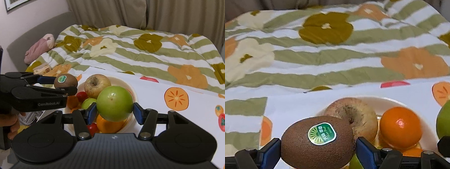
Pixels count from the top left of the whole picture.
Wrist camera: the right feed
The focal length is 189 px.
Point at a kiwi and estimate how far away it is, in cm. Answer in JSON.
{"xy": [318, 147], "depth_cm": 13.4}
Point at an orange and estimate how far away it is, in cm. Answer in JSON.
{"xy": [401, 128], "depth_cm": 21.6}
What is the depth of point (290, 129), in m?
0.149
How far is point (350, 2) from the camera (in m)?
1.204
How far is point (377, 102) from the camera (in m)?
0.278
